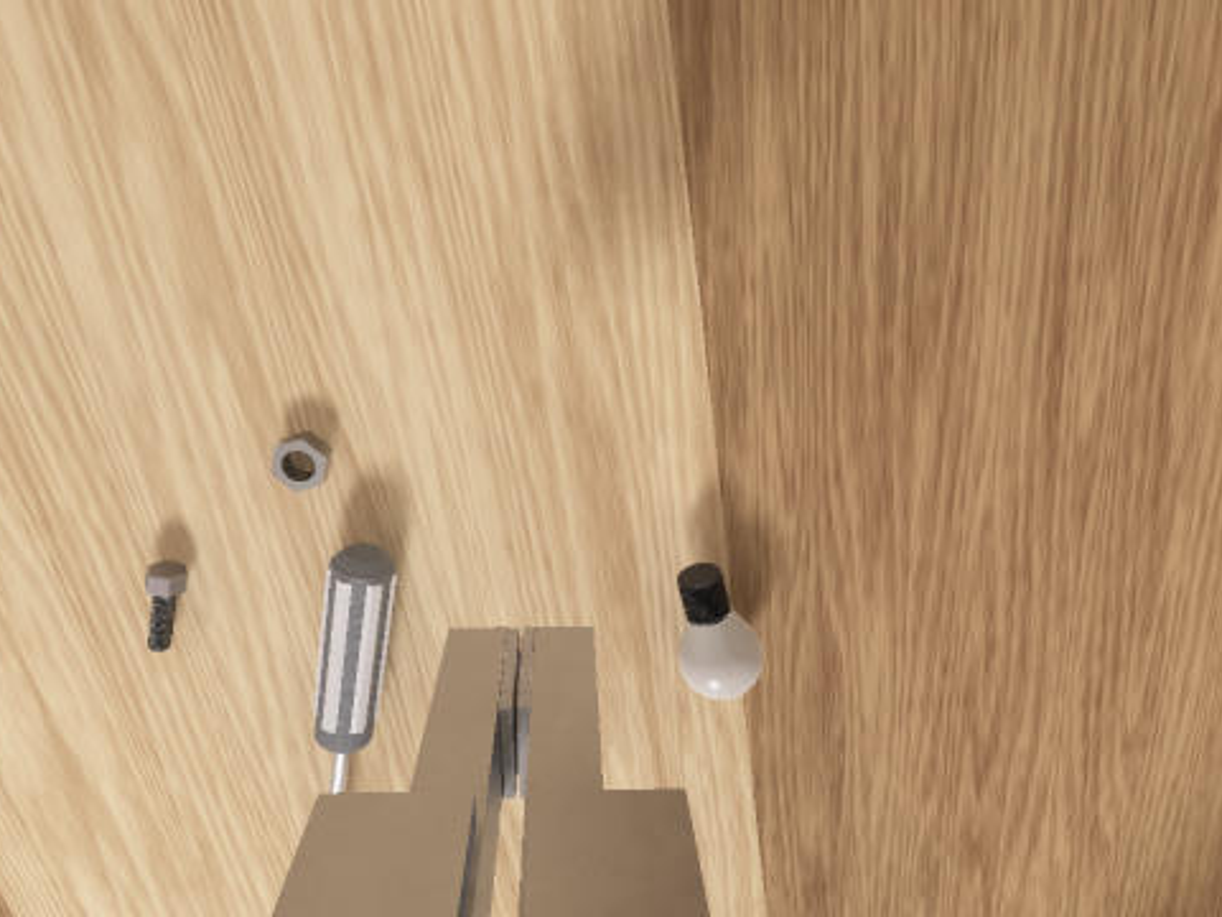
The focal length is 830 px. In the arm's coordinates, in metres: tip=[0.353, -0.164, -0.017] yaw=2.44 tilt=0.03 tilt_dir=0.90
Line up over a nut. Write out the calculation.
Nut: at (294, 475)
Going straight down, the gripper lands at: (533, 534)
Gap right in the image ≈ -0.060 m
Gap up in the image ≈ 0.020 m
Image right, in the arm's axes = (cos(yaw), sin(yaw)) = (cos(2.44), sin(2.44)) = (-0.764, 0.645)
Image up, in the arm's axes = (-sin(yaw), cos(yaw)) = (-0.645, -0.764)
Move = gap right * image right + gap up * image up = -0.060 * (-0.764, 0.645) + 0.020 * (-0.645, -0.764) = (0.033, -0.054) m
Target = tip + move = (0.353, -0.164) + (0.033, -0.054) = (0.386, -0.218) m
Distance to move = sqrt(0.033^2 + (-0.054)^2) = 0.063 m
Lined up already (within 0.02 m)? 0.063 >= 0.02, so no
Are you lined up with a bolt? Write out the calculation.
Bolt: at (164, 602)
Going straight down, the gripper lands at: (533, 534)
Gap right in the image ≈ -0.097 m
Gap up in the image ≈ -0.015 m
Image right, in the arm's axes = (cos(yaw), sin(yaw)) = (cos(2.44), sin(2.44)) = (-0.764, 0.645)
Image up, in the arm's axes = (-sin(yaw), cos(yaw)) = (-0.645, -0.764)
Move = gap right * image right + gap up * image up = -0.097 * (-0.764, 0.645) + (-0.015) * (-0.645, -0.764) = (0.084, -0.051) m
Target = tip + move = (0.353, -0.164) + (0.084, -0.051) = (0.437, -0.215) m
Distance to move = sqrt(0.084^2 + (-0.051)^2) = 0.098 m
Lined up (within 0.02 m)? 0.098 >= 0.02, so no
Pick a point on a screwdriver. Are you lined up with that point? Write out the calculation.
Screwdriver: at (352, 653)
Going straight down, the gripper lands at: (533, 534)
Gap right in the image ≈ -0.047 m
Gap up in the image ≈ -0.025 m
Image right, in the arm's axes = (cos(yaw), sin(yaw)) = (cos(2.44), sin(2.44)) = (-0.764, 0.645)
Image up, in the arm's axes = (-sin(yaw), cos(yaw)) = (-0.645, -0.764)
Move = gap right * image right + gap up * image up = -0.047 * (-0.764, 0.645) + (-0.025) * (-0.645, -0.764) = (0.052, -0.011) m
Target = tip + move = (0.353, -0.164) + (0.052, -0.011) = (0.405, -0.175) m
Distance to move = sqrt(0.052^2 + (-0.011)^2) = 0.053 m
Lined up (within 0.02 m)? 0.053 >= 0.02, so no
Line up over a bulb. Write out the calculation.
Bulb: at (714, 638)
Going straight down, the gripper lands at: (533, 534)
Gap right in the image ≈ 0.047 m
Gap up in the image ≈ -0.020 m
Image right, in the arm's axes = (cos(yaw), sin(yaw)) = (cos(2.44), sin(2.44)) = (-0.764, 0.645)
Image up, in the arm's axes = (-sin(yaw), cos(yaw)) = (-0.645, -0.764)
Move = gap right * image right + gap up * image up = 0.047 * (-0.764, 0.645) + (-0.020) * (-0.645, -0.764) = (-0.023, 0.046) m
Target = tip + move = (0.353, -0.164) + (-0.023, 0.046) = (0.330, -0.118) m
Distance to move = sqrt((-0.023)^2 + 0.046^2) = 0.051 m
Lined up already (within 0.02 m)? 0.051 >= 0.02, so no
